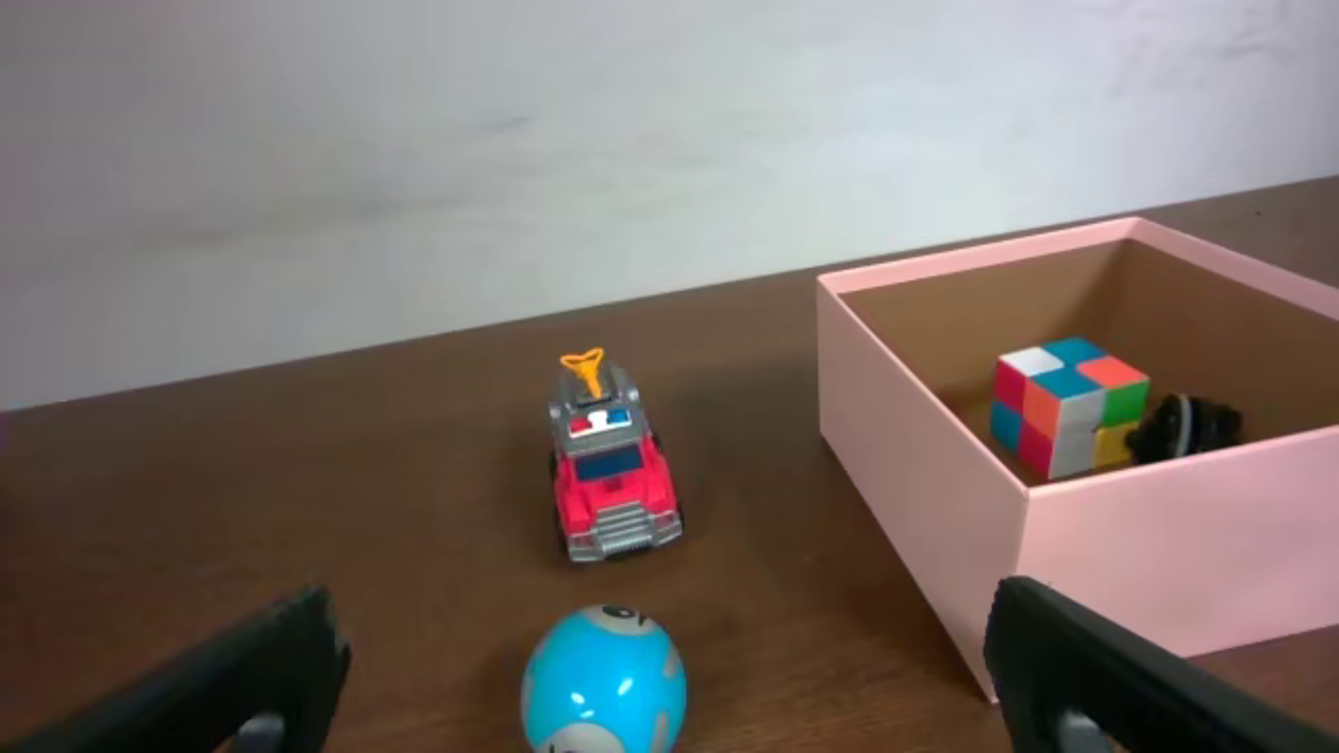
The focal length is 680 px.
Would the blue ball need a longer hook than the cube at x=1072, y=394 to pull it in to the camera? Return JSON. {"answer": "no"}
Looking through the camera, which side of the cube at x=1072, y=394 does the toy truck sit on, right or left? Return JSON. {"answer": "left"}
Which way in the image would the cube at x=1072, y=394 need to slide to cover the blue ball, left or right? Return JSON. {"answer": "left"}
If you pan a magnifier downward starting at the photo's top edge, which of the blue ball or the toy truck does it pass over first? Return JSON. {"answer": "the toy truck"}
